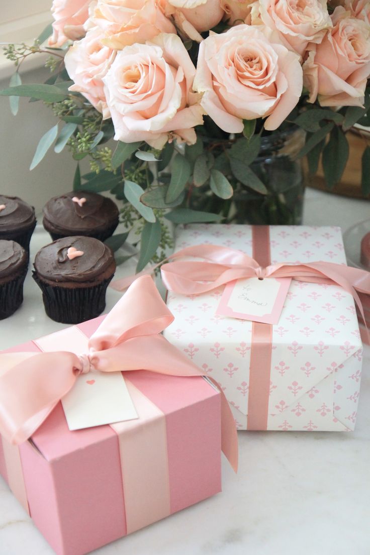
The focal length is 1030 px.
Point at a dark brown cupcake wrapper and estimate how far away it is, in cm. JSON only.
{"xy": [73, 301], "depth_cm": 95.0}
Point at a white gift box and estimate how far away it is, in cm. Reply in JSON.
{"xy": [294, 337], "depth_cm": 84.7}
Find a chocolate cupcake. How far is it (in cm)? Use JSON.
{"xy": [74, 278], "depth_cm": 92.1}
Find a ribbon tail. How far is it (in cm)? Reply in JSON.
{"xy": [168, 365], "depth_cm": 79.5}
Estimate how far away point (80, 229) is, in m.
1.002
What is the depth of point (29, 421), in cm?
74.7
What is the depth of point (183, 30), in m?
0.894
